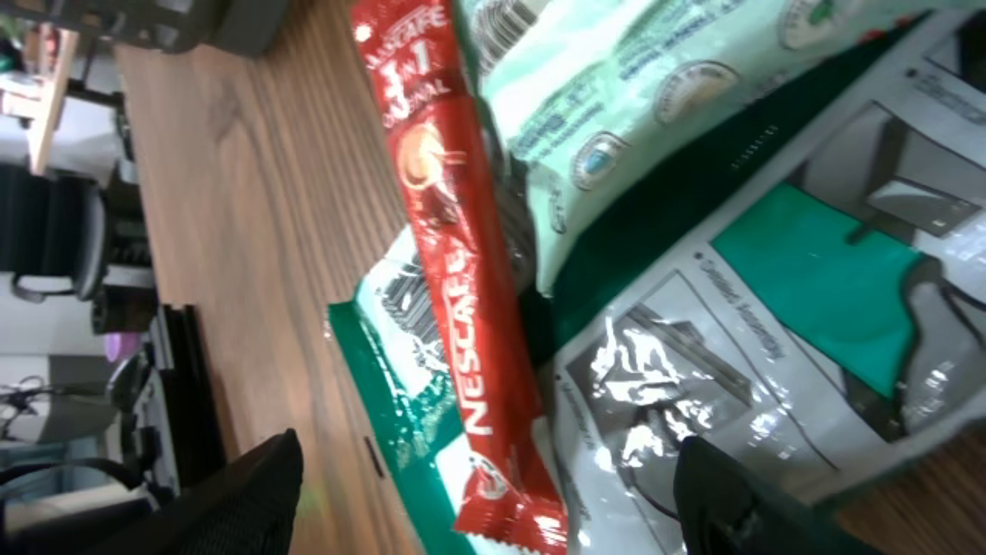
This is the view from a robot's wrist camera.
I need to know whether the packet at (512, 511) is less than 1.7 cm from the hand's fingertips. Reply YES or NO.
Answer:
NO
